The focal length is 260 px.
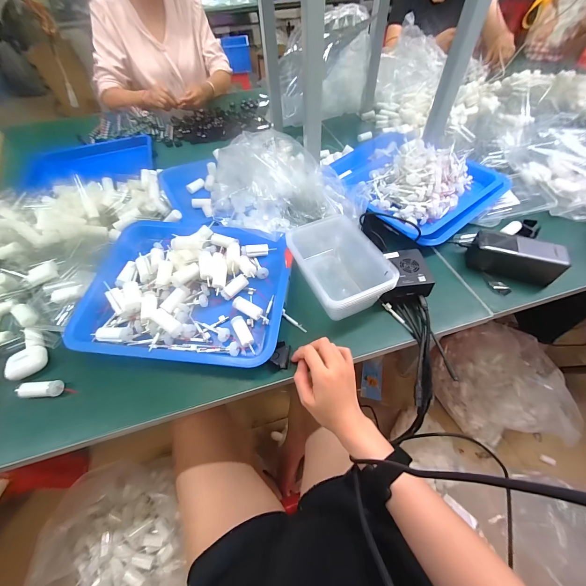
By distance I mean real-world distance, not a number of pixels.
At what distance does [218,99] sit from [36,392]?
104.3 centimetres

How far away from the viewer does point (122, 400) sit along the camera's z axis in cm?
38.4

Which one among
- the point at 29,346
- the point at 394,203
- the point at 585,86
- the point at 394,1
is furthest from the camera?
the point at 394,1

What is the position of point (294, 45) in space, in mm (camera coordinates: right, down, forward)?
(4, -637, 679)

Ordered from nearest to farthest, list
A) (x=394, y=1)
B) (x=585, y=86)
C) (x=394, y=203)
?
1. (x=394, y=203)
2. (x=585, y=86)
3. (x=394, y=1)

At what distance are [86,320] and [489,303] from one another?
2.127 ft

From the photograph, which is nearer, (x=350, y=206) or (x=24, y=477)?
(x=350, y=206)

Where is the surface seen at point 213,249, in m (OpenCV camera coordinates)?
(-0.149, -0.081, 0.491)

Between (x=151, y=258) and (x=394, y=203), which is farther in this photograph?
(x=394, y=203)

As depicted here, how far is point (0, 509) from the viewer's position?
30.27 inches

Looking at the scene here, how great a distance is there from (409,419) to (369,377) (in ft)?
0.61

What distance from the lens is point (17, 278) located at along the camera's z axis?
473mm

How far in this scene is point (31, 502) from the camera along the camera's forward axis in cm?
85.8

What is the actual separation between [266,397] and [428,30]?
1702 mm

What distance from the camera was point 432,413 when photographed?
98.0cm

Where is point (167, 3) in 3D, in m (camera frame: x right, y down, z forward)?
(-0.441, -1.016, 0.926)

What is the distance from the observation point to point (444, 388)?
35.86 inches

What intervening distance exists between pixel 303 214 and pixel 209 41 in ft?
3.28

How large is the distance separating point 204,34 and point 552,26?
133.7 cm

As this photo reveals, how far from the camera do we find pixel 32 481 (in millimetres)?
811

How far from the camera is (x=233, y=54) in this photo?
1059 millimetres

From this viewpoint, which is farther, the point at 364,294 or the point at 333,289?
the point at 333,289

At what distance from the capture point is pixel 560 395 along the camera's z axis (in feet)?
2.30
